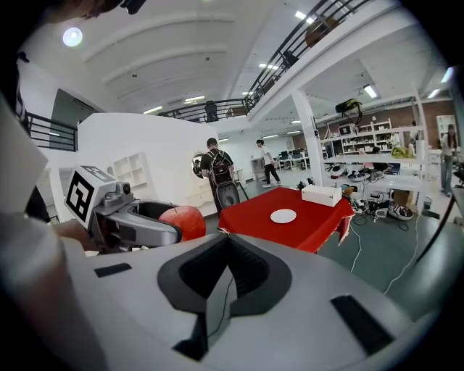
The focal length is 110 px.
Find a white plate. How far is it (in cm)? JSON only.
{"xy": [283, 217], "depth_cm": 61.3}
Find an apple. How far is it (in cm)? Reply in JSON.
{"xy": [183, 221], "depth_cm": 14.3}
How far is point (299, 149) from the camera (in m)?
5.801
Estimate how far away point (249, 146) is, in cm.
535.3
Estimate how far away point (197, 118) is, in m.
3.754
